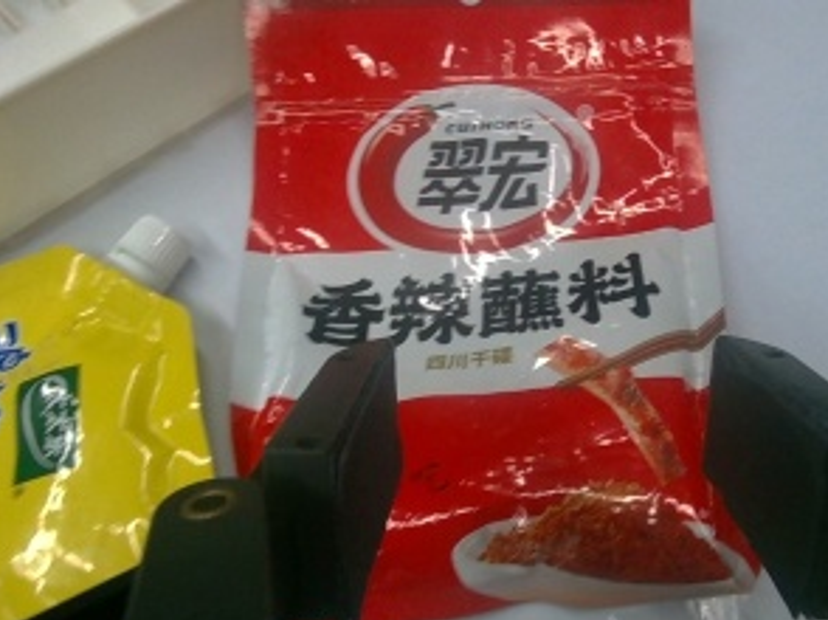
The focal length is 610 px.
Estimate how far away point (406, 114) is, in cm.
22.0
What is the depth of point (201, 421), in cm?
18.1
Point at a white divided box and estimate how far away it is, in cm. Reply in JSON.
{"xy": [54, 85], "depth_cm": 19.9}
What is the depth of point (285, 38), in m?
0.22
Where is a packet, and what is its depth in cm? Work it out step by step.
Location: (483, 221)
Endpoints: (237, 323), (720, 276)
Span in pixels = √((720 - 237)² + (323 - 276)²) = 485 px
Physical span ≈ 15.8 cm
Distance from the camera = focal length · physical span / span in pixels = 610 · 15.8 / 485 = 19.9 cm
